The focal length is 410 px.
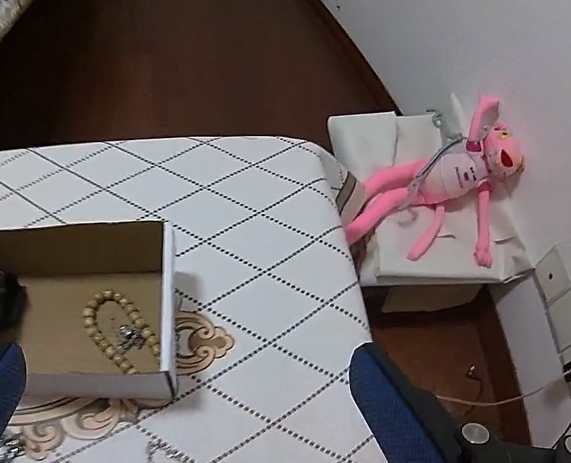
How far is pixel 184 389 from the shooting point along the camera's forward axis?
0.947ft

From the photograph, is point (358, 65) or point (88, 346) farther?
point (358, 65)

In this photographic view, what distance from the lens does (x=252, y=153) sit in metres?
0.45

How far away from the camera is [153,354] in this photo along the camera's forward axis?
29.6 cm

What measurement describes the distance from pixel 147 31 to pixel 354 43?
2.655 feet

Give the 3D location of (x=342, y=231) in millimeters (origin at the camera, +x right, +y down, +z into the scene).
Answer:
(57, 0, 406)

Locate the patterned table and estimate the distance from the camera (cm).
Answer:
(256, 243), 37.8 cm

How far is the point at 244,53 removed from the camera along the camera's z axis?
4.586ft

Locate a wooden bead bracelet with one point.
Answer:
(109, 326)

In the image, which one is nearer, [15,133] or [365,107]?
[15,133]

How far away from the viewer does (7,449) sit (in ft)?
0.74

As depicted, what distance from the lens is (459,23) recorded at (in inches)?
31.17

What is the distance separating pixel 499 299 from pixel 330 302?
0.61 meters

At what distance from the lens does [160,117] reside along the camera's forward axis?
113.0cm

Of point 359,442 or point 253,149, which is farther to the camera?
point 253,149

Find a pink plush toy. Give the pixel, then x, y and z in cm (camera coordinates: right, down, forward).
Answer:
(449, 183), at (32.2, -8.9, 75.1)

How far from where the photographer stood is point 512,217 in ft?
2.37

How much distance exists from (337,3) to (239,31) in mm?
418

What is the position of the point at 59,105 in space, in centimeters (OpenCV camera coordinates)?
(-69.4, -40.6, 111.4)

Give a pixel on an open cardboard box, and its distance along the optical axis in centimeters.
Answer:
(167, 297), 25.7 centimeters

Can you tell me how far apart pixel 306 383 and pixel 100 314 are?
177 mm
